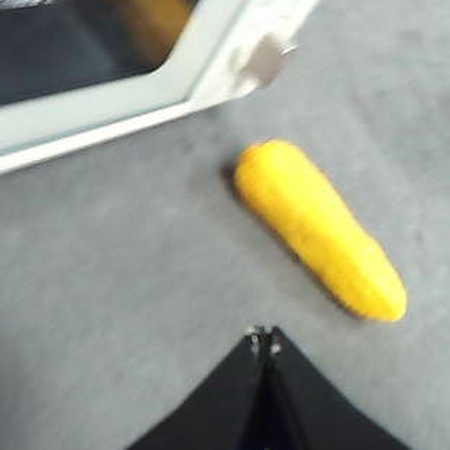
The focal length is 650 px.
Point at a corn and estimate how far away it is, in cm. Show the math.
Location: (284, 188)
Edges: (246, 148), (402, 312)
Span in the image = √((402 − 246)² + (312 − 148)²) = 226 px
Actual span ≈ 13.4 cm
Distance from the camera = focal length × actual span ÷ span in the image = 650 × 13.4 ÷ 226 = 38.5 cm
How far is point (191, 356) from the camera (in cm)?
32.5
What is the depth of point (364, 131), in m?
0.51
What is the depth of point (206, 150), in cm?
41.2
